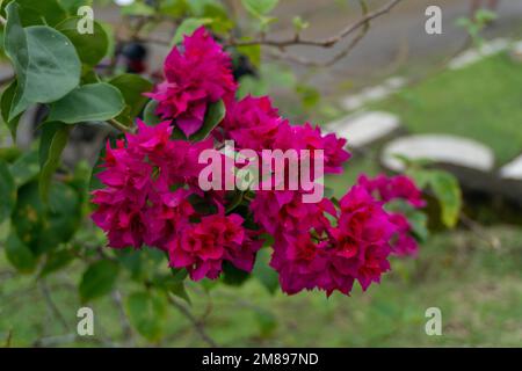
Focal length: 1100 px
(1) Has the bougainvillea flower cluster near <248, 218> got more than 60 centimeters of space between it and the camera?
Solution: Yes.
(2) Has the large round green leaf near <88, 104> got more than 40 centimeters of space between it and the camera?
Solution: Yes.
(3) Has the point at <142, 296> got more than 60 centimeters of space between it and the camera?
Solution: Yes.
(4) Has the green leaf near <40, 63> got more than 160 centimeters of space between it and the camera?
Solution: No.
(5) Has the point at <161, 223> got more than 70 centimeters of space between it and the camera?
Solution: Yes.
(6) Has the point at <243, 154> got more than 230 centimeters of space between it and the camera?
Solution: No.
